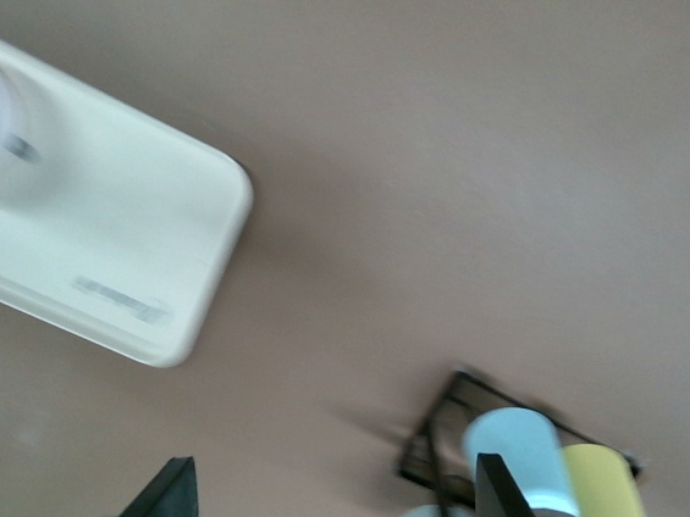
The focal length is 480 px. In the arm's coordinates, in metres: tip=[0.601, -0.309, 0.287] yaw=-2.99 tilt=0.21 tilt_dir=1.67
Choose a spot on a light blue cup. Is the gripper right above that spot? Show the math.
Light blue cup: pixel (515, 433)
Spot straight below the gripper: (360, 261)
Offset right in the picture ≈ 0.127 m
Offset up in the picture ≈ -0.126 m
Picture right, in the arm's axes = (cos(yaw), sin(yaw)) = (cos(-2.99), sin(-2.99)) = (-0.989, -0.151)
Picture up, in the arm's axes = (-sin(yaw), cos(yaw)) = (0.151, -0.989)
Move = offset right · picture right + offset up · picture up = 0.127 · (-0.989, -0.151) + (-0.126) · (0.151, -0.989) = (-0.145, 0.105) m
New position = tip + move = (0.601, -0.309) + (-0.145, 0.105) = (0.456, -0.204) m
Length of the move = √((-0.145)² + 0.105²) = 0.179 m
Lined up (within 0.02 m)? 0.179 ≥ 0.02, so no
